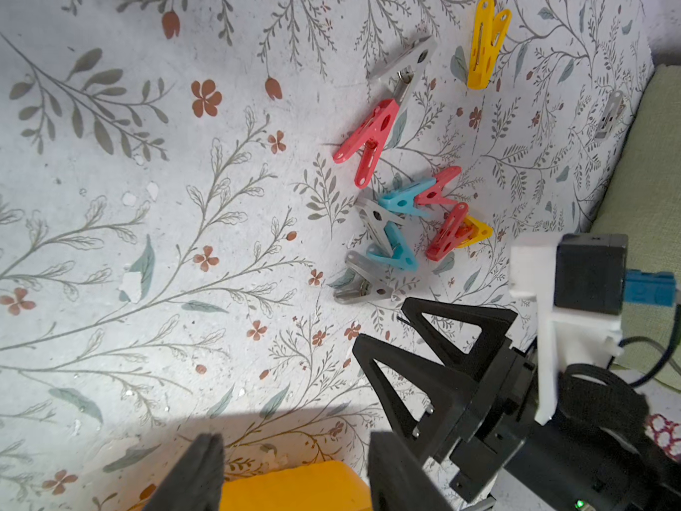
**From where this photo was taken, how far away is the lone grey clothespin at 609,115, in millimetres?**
I'd estimate 475 millimetres.

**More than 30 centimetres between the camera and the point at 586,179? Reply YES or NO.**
YES

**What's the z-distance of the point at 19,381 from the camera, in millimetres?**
The point at 19,381 sits about 141 millimetres away.

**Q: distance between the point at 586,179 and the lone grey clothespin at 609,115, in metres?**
Straight line: 0.076 metres.

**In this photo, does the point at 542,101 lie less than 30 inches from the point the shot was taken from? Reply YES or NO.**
YES

